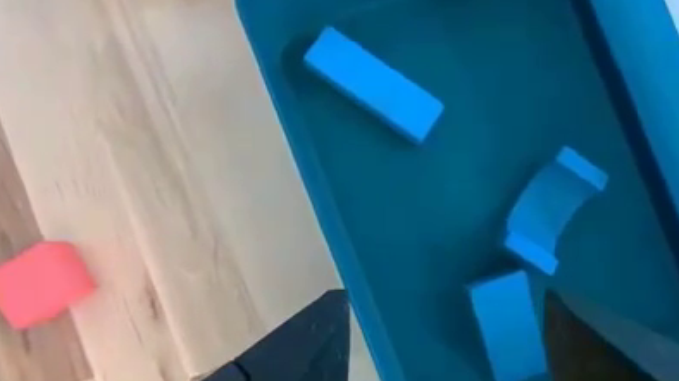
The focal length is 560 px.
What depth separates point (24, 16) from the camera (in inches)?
12.63

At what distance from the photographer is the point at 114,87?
31.7 cm

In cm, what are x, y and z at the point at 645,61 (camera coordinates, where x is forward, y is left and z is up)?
(27.4, -15.7, 6.7)

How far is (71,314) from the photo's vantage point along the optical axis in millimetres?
302

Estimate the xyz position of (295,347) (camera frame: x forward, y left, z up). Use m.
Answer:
(0.080, 0.006, -0.022)

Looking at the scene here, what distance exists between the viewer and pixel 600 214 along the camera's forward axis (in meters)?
0.303

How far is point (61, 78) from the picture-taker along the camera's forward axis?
0.317 meters

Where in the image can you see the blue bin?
(648,231)

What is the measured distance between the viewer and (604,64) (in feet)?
1.004

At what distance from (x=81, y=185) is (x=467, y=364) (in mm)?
227

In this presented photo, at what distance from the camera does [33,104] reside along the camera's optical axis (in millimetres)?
315

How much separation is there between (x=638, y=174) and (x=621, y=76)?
0.185ft

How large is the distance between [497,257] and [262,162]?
0.456ft

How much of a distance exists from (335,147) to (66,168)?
0.466 ft

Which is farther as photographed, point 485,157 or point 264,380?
point 485,157

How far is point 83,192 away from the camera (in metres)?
0.310

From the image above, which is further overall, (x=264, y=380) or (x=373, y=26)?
(x=373, y=26)

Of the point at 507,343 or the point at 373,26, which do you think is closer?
the point at 507,343
